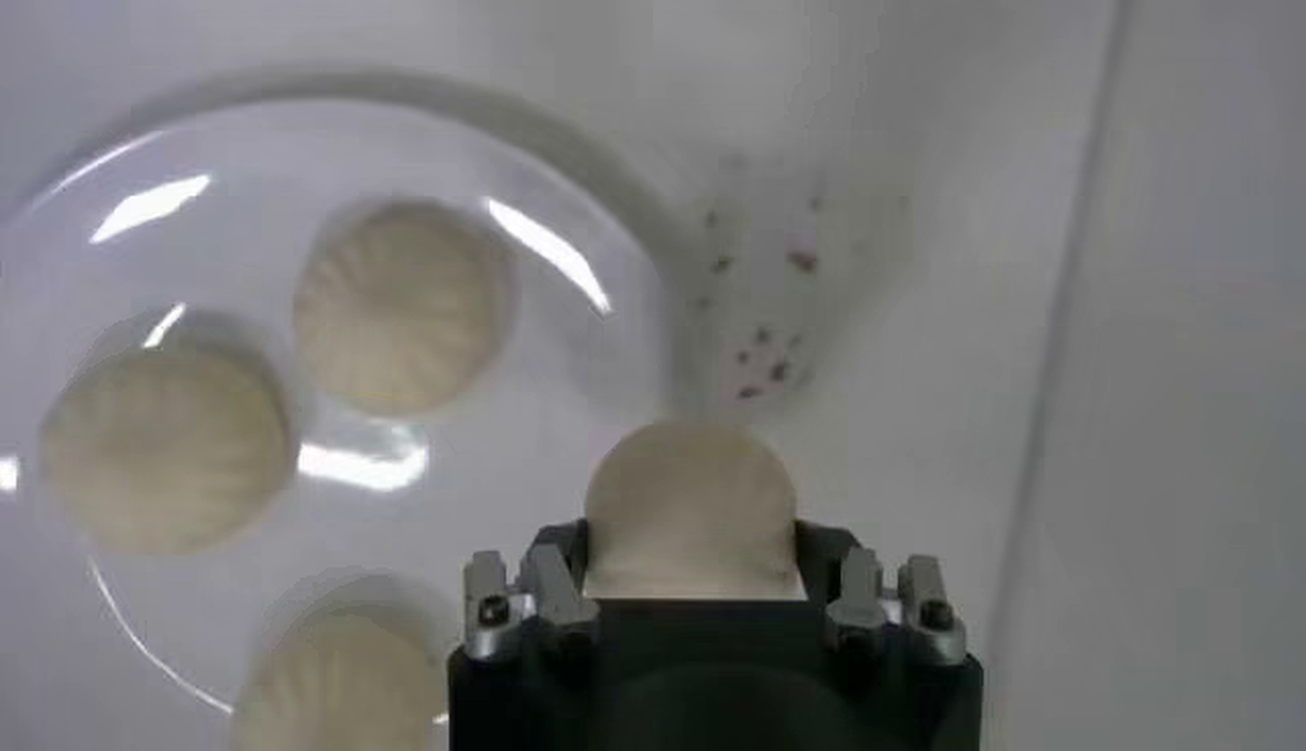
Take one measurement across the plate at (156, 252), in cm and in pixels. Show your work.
Real size ≈ 28.1 cm
Opposite edges: (88, 573), (513, 148)
Size in the image = sqrt((513 - 88)^2 + (573 - 148)^2) = 601 px
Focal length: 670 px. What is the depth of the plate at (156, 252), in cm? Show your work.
Depth = focal length * real size / size in the image = 670 * 28.1 / 601 = 31.3 cm
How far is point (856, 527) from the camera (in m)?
0.39
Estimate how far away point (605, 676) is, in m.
0.14
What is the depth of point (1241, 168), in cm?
43.3
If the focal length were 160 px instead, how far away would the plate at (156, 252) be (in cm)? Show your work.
Depth = focal length * real size / size in the image = 160 * 28.1 / 601 = 7.5 cm
